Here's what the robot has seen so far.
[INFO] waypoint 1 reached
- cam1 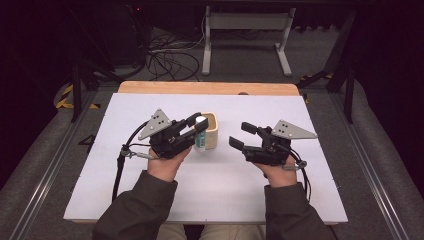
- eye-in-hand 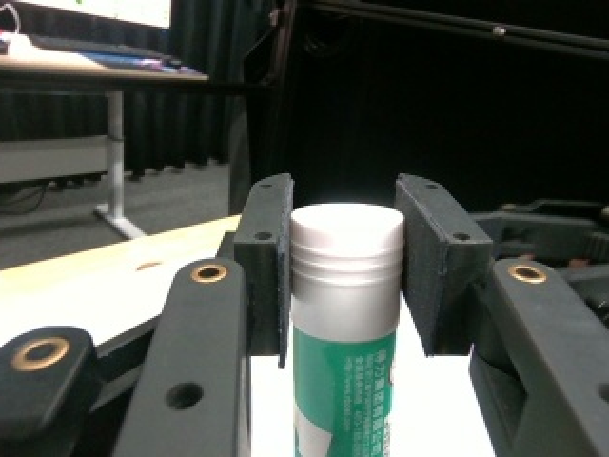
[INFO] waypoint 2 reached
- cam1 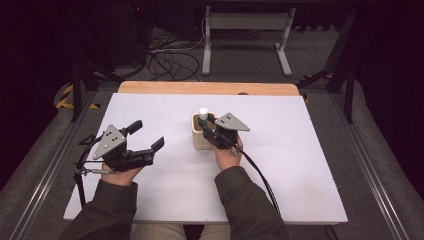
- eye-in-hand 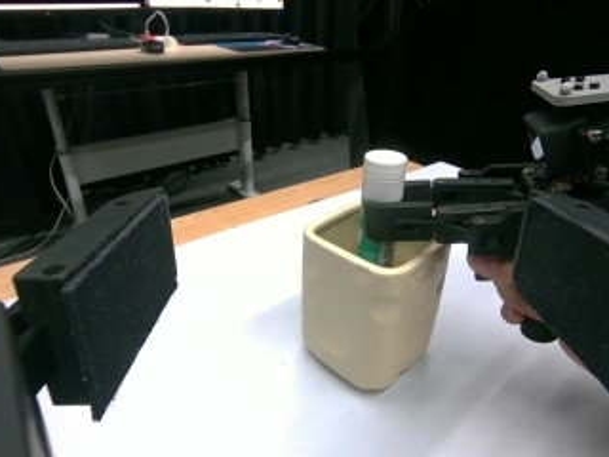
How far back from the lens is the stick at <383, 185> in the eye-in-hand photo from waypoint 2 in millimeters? 258
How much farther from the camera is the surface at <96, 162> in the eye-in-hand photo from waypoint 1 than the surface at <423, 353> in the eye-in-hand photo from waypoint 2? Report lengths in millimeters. 1443
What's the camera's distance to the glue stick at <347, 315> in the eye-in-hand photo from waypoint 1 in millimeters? 94
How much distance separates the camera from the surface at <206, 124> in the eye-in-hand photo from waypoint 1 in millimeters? 2589
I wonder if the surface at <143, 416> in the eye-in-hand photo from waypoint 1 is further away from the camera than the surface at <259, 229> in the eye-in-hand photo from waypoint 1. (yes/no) No.
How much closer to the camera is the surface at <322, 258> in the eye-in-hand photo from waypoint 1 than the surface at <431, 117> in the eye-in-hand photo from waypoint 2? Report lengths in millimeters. 1323
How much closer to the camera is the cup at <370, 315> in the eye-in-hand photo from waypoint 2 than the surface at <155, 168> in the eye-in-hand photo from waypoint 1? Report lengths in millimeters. 2179
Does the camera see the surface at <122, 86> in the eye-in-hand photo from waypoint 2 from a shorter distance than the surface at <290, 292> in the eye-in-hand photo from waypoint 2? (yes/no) No.
